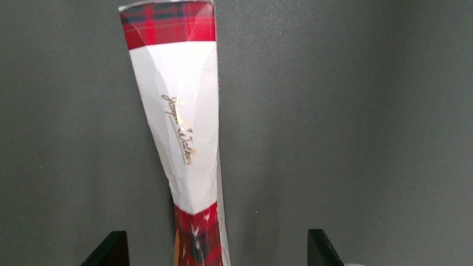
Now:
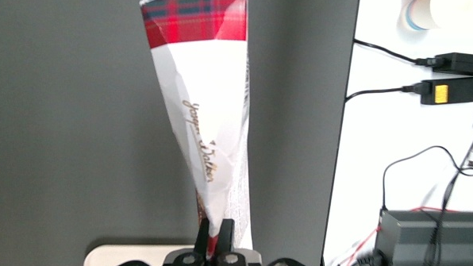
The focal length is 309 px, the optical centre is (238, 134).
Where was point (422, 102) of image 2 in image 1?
out of view
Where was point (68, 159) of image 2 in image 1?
out of view
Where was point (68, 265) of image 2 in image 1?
out of view
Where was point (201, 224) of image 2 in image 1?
on the gripper
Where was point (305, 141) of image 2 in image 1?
[438, 173]
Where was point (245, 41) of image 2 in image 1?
moved
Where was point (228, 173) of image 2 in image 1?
moved
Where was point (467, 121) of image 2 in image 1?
out of view
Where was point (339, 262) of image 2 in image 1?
out of view
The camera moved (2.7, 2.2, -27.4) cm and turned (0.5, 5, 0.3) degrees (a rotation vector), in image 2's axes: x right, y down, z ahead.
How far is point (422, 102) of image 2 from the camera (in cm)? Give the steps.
Match in image 1: out of view, so can't triangulate
Depth by eye ≈ 54.1 cm
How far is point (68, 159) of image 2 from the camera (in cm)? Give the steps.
Match in image 1: out of view, so can't triangulate
Depth by eye ≈ 49.1 cm
